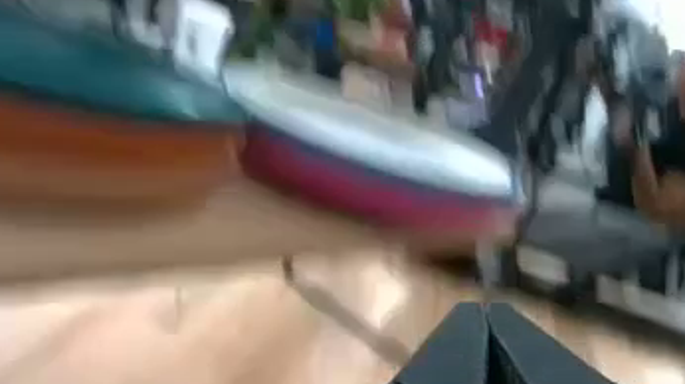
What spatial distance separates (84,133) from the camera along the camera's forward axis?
22.6 cm

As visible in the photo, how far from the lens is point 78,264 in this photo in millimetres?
230

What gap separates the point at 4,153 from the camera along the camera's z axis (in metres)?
0.22

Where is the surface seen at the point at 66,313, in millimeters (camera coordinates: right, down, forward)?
(-184, 83, 459)

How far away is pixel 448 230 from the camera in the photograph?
34.9 cm

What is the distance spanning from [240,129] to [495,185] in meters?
0.16

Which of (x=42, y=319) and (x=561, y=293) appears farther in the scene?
(x=561, y=293)

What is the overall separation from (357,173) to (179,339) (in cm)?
22.5

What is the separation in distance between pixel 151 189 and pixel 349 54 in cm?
190.8

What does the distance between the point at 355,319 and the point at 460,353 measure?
500 millimetres

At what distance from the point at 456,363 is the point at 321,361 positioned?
428mm

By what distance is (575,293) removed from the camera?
2.572 ft

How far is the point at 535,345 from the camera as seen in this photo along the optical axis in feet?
0.27

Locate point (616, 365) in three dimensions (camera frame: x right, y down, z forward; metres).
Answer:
(0.290, 0.183, 0.637)

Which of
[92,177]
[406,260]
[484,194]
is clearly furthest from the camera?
[406,260]

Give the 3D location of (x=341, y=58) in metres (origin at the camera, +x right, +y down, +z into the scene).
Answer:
(0.006, -0.428, 2.104)

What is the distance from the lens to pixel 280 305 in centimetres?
55.8

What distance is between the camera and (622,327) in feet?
2.46

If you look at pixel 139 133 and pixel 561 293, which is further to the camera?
pixel 561 293

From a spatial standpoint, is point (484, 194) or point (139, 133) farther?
point (484, 194)

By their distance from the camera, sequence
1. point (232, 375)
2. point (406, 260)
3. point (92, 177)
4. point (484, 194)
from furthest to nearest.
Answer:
point (406, 260)
point (232, 375)
point (484, 194)
point (92, 177)

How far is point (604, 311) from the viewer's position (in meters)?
0.76

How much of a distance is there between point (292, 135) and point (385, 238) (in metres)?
0.07
